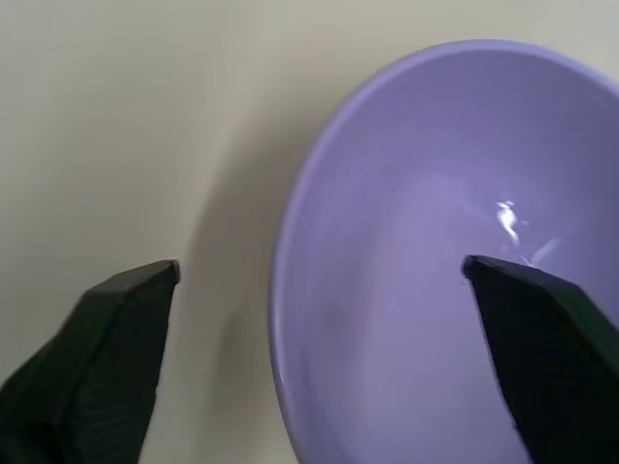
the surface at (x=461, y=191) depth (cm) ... 15.0
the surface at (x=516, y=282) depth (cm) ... 8.2
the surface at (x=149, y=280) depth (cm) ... 8.3
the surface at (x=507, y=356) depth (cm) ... 8.5
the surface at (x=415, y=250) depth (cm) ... 15.0
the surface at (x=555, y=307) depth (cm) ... 7.1
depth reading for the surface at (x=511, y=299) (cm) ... 8.4
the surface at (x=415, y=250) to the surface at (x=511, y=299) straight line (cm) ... 6.6
